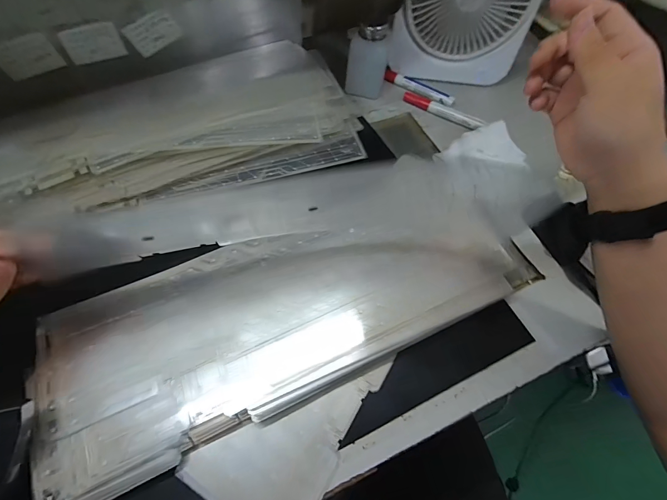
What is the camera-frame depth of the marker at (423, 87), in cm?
52.6
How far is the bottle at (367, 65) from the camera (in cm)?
48.7
